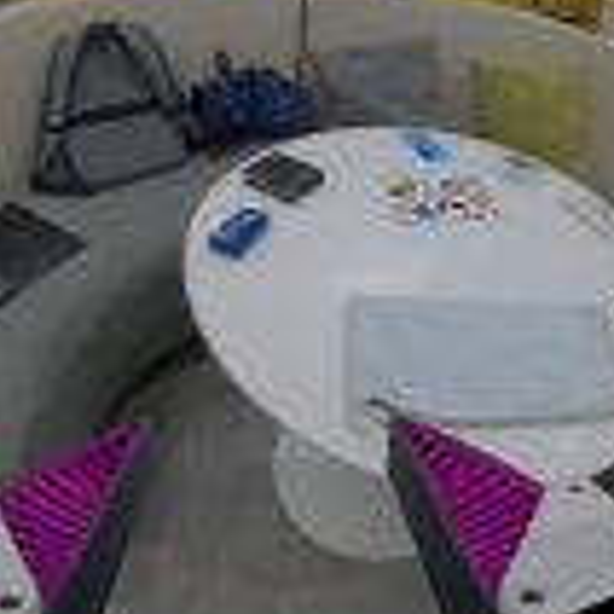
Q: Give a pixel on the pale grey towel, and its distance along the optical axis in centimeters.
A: x=495, y=356, 59 centimeters
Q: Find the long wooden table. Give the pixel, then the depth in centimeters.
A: I can't spot any long wooden table.
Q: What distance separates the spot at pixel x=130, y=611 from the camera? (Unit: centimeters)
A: 91 centimeters
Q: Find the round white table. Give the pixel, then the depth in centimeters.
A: x=298, y=309, 64 centimeters
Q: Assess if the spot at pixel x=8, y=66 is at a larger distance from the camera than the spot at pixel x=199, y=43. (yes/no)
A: no
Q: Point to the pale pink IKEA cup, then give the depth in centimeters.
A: I can't answer that: there isn't a pale pink IKEA cup in the photo.
